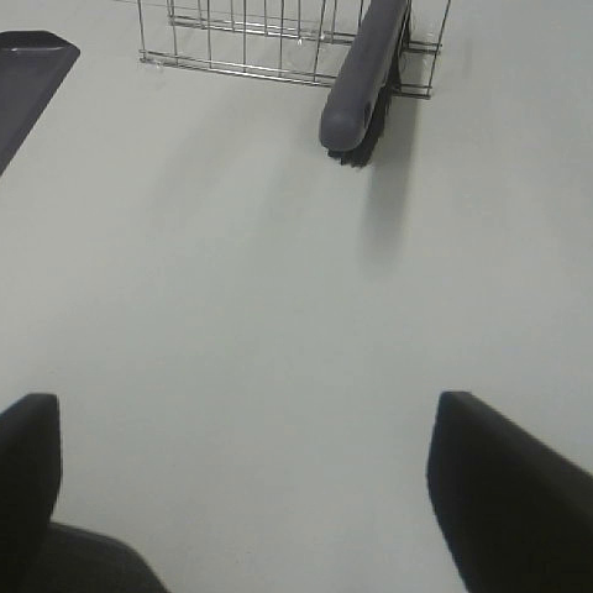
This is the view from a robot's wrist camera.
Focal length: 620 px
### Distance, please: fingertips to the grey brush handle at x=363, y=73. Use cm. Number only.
33.7

